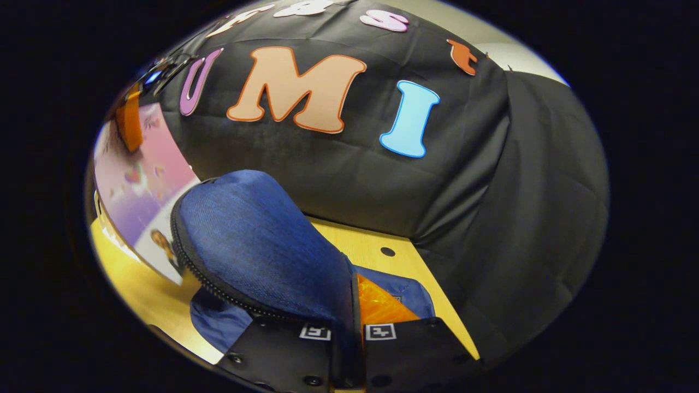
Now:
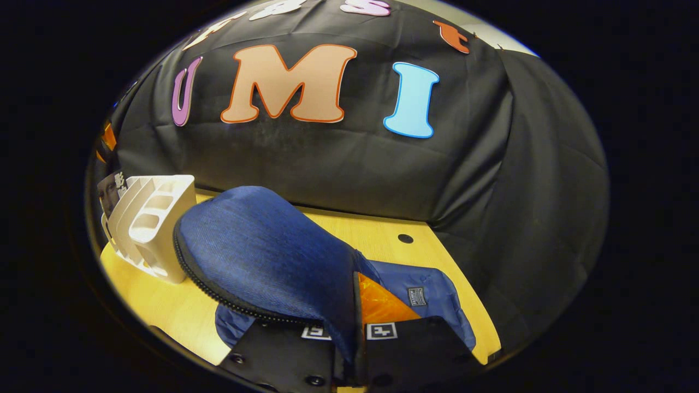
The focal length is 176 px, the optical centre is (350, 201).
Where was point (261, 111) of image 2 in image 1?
[266, 112]
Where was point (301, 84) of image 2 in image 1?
[309, 92]
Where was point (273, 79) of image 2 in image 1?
[283, 83]
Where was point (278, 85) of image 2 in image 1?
[287, 90]
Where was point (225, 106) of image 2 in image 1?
[233, 103]
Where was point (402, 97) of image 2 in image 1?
[400, 116]
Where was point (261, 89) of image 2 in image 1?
[270, 91]
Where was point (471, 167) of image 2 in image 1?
[457, 188]
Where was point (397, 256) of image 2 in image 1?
[378, 267]
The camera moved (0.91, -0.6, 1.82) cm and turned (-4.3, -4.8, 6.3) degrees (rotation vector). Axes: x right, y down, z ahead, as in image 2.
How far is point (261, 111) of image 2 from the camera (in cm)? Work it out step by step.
In image 1: (266, 112)
Lens distortion: too large to triangulate
Depth by eye ≈ 38.1 cm
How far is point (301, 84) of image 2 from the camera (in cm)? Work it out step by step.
In image 1: (309, 92)
Lens distortion: too large to triangulate
Depth by eye ≈ 35.9 cm
